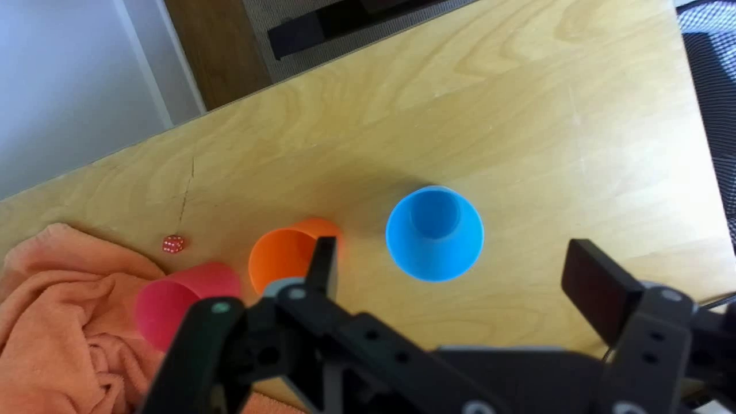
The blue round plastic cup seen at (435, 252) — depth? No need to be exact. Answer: I'd say 15 inches.
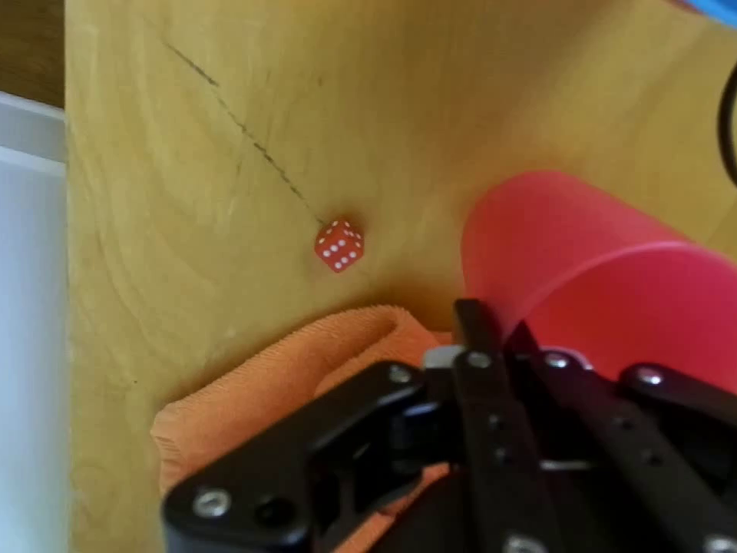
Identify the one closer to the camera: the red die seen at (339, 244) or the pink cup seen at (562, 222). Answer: The pink cup is closer.
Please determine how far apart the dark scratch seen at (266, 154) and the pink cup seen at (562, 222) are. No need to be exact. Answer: approx 5 inches
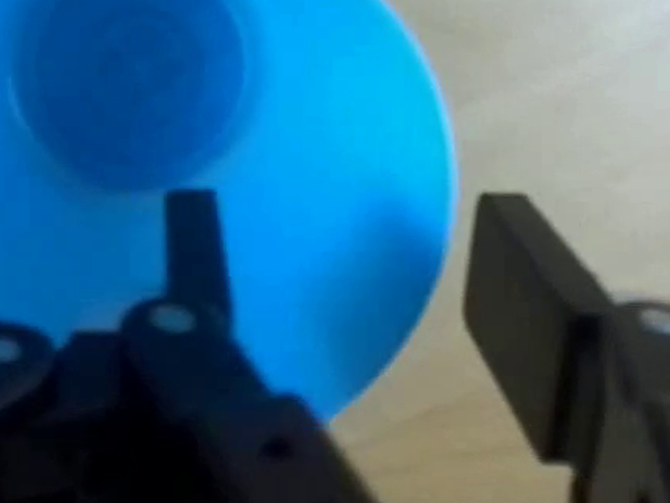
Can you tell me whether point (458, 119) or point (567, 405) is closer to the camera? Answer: Point (567, 405) is nearer.
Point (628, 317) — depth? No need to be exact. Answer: About 5 inches from the camera.
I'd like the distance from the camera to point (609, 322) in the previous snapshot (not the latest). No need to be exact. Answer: Estimated at 8 inches.
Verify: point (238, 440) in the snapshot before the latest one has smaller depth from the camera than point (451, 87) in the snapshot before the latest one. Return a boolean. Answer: False
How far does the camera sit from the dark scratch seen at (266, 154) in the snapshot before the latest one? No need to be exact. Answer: Its depth is about 9 inches.
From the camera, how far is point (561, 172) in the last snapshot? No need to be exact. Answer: The depth is 10 inches.
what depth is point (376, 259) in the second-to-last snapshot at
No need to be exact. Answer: Approximately 10 inches.
